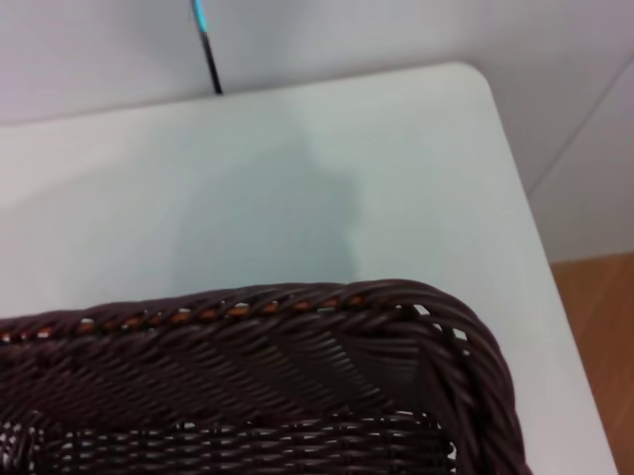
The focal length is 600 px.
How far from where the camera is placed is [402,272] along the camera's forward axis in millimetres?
412

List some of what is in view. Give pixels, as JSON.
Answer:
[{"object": "wooden floor", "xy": [594, 337]}]

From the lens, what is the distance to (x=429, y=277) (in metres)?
0.410
